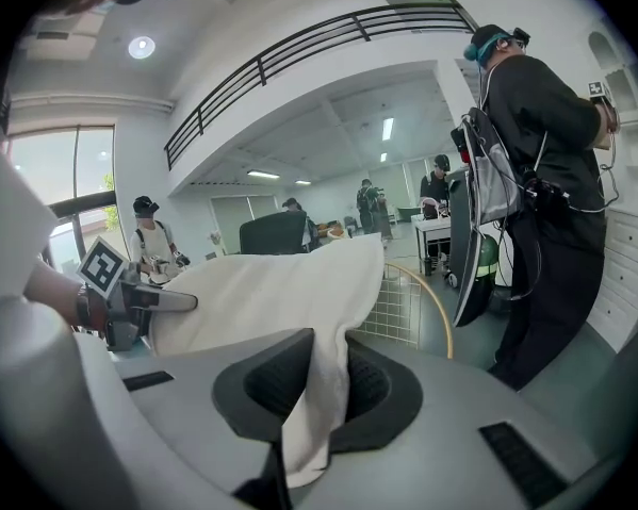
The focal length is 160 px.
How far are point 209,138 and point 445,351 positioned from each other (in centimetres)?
373.5

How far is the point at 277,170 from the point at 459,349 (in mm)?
5476

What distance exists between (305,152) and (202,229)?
347.7 centimetres

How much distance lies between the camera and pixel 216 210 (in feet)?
14.18

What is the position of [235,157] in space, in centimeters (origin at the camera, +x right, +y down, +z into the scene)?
(-165.9, -194.6, 272.0)

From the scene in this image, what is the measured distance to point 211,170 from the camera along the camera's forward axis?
3.20 m

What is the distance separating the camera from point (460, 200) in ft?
3.19

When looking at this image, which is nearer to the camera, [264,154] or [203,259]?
[264,154]

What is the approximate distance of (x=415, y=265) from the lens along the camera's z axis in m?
2.42

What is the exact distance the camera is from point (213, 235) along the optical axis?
56.84 inches

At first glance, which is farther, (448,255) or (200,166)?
(200,166)

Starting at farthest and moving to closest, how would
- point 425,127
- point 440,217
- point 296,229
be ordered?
point 425,127 > point 440,217 > point 296,229

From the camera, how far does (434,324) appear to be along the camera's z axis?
3.165 feet

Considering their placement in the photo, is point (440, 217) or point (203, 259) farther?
point (203, 259)

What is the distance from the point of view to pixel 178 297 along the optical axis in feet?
0.67

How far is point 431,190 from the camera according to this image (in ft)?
5.95

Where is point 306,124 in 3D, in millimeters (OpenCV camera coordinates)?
(-243, -2406, 2477)

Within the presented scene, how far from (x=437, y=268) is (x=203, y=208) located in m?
5.43

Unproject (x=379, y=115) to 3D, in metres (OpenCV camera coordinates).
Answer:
(1.133, -2.628, 2.355)

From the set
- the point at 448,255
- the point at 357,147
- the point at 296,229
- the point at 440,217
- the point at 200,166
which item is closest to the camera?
the point at 296,229

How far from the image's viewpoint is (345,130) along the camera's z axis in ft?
9.11

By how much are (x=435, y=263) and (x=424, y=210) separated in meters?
0.75

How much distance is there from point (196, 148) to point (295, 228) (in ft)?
9.60
